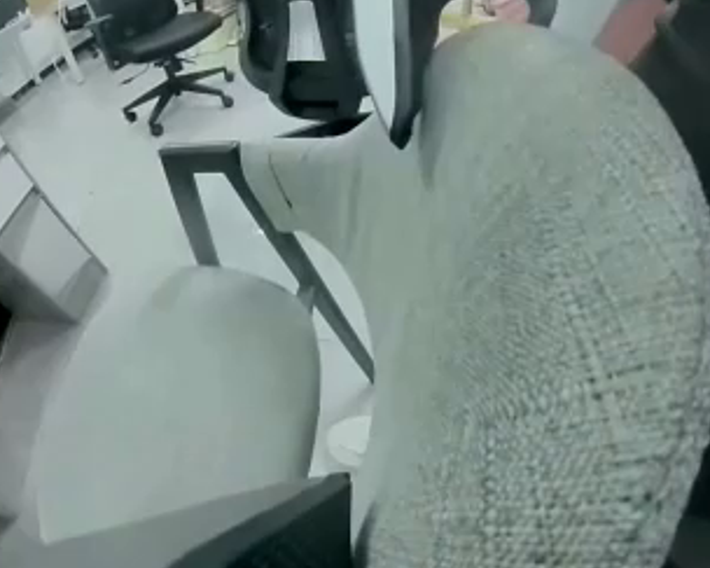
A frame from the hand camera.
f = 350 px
Not the pixel distance, the real one: how far is point column 293, row 33 from point column 145, row 113 in centimeters? A rough figure will do. Write numbers in words.

one hundred fifty-eight centimetres

From where this photo was taken, how far away is point column 293, row 33 in centimeters? A rough figure will do. Write numbers in words.

eighty-four centimetres

What's the camera's distance to point column 145, row 113 in centimeters? A rough figure will do. Write numbers in words.

one hundred ninety-two centimetres

